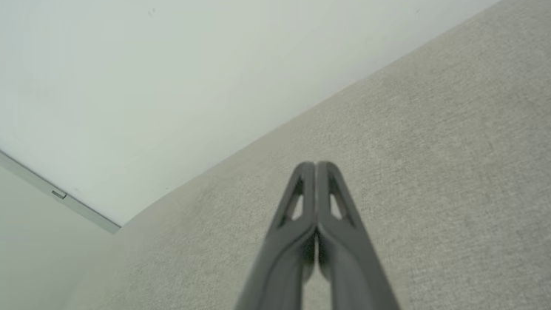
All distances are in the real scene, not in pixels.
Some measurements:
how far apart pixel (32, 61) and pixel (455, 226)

~898 mm

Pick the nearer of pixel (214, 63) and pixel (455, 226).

pixel (455, 226)

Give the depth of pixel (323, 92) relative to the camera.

~710 mm

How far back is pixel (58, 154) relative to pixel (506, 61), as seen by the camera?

~706 mm

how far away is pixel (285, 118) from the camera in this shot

~771 mm

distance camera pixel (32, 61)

~813 mm

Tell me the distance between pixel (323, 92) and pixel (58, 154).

~734 mm

